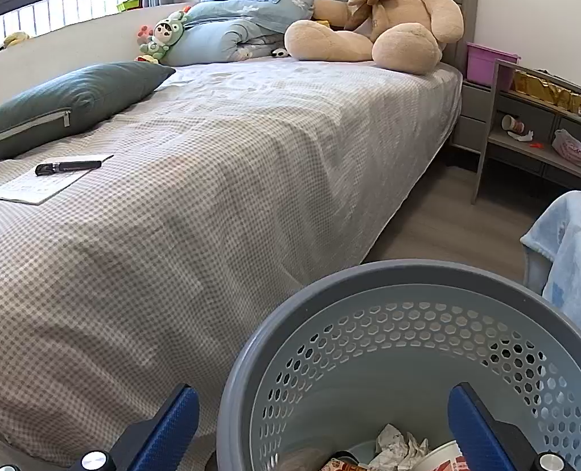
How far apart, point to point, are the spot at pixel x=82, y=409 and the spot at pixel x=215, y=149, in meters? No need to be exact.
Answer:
Straight-line distance, the spot at pixel x=82, y=409 to the spot at pixel x=215, y=149: 0.32 m.
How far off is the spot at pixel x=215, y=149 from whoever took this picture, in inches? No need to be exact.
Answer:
Relative to the camera, the spot at pixel x=215, y=149 sits at a depth of 16 in.
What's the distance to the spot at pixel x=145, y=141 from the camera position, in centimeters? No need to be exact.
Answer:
Measured from the camera, the spot at pixel x=145, y=141 is 44 cm away.
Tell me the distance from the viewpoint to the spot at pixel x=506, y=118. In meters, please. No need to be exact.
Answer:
In this image, the depth of the spot at pixel x=506, y=118 is roughly 1.24 m.
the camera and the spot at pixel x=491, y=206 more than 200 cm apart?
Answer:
no
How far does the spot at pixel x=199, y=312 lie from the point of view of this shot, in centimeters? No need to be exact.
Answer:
The camera sees the spot at pixel x=199, y=312 at a depth of 39 cm.
